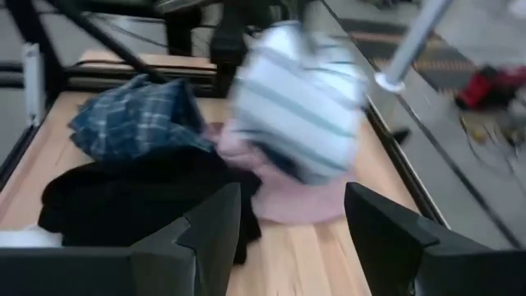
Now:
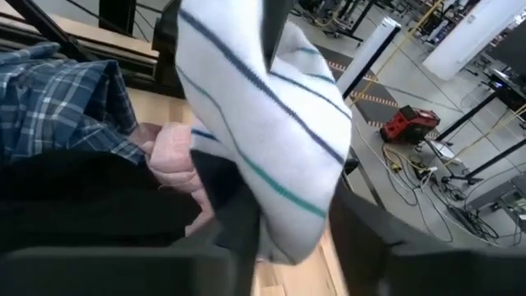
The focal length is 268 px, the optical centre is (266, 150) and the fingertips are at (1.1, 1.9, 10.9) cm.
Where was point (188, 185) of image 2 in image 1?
[249, 164]
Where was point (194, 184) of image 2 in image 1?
[253, 163]
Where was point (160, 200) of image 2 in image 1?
[230, 176]
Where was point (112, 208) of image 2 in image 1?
[197, 184]
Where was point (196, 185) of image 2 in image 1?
[255, 164]
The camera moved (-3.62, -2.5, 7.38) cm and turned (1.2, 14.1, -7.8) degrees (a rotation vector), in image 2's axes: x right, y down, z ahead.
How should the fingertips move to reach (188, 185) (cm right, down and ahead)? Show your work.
In image 1: (249, 164)
Lens distortion: small
Corrected for the turn = (249, 164) rotated by (-1.2, -14.1, 7.8) degrees = (178, 163)
Shift in y = 163 - 185 = -22 px
Pixels from centre = 163 - 150 = 13 px
Depth = (focal length × move down - pixels from centre × move ahead) / shift = (268 × (-2.5) - 13 × 7.38) / (-22) = (-670 - 95.94) / (-22) = -765.94 / (-22) = 34.8 cm
Right of the camera = (x - centre x) × depth / focal length = (188 - 266) × 34.8 / 268 = -10.1 cm
Down from the camera = (y - centre y) × depth / focal length = (185 - 150) × 34.8 / 268 = 4.5 cm
Offset = (right, down, depth) - fingertips = (-10.1, 4.5, 34.8) - (1.1, 1.9, 10.9) = (-11.2, 2.6, 23.9) cm
Would the fingertips close on that exact spot? no
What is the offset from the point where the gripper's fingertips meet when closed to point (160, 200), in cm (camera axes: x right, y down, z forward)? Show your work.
In image 1: (230, 176)
Lens distortion: small
Corrected for the turn = (230, 176) rotated by (-1.2, -14.1, 7.8) degrees = (155, 173)
Shift in y = 173 - 200 = -27 px
Pixels from centre = 173 - 150 = 23 px
Depth = (focal length × move down - pixels from centre × move ahead) / shift = (268 × (-2.5) - 23 × 7.38) / (-27) = (-670 - 169.74) / (-27) = -839.74 / (-27) = 31.1 cm
Right of the camera = (x - centre x) × depth / focal length = (160 - 266) × 31.1 / 268 = -12.3 cm
Down from the camera = (y - centre y) × depth / focal length = (200 - 150) × 31.1 / 268 = 5.8 cm
Offset = (right, down, depth) - fingertips = (-12.3, 5.8, 31.1) - (1.1, 1.9, 10.9) = (-13.4, 3.9, 20.2) cm
Would the fingertips close on that exact spot? no
